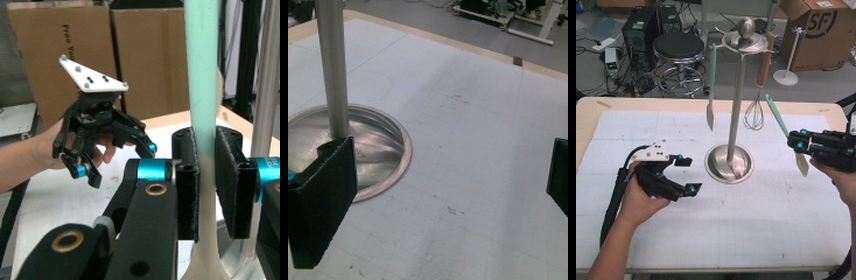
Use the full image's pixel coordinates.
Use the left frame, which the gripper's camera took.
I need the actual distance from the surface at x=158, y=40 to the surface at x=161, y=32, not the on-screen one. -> 0.07 meters
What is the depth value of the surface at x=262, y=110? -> 0.22 meters
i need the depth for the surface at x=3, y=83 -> 2.81 meters
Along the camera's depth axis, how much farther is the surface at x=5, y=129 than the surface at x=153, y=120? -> 1.54 meters
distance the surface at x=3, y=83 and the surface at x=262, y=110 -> 3.03 meters
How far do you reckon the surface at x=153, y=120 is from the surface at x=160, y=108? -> 1.52 meters
